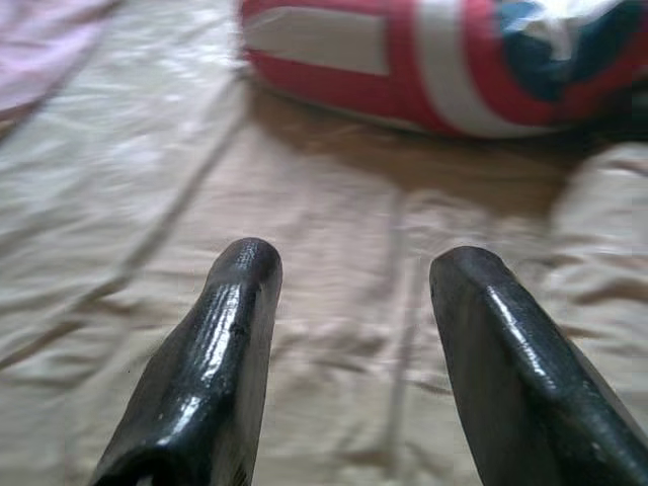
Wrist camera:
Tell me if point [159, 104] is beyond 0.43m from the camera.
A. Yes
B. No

A.

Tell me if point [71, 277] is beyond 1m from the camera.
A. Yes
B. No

B.

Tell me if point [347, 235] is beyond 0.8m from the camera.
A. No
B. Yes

A.

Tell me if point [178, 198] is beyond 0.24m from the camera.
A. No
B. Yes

B.

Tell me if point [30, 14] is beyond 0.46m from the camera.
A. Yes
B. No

A.

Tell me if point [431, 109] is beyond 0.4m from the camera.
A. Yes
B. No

A.

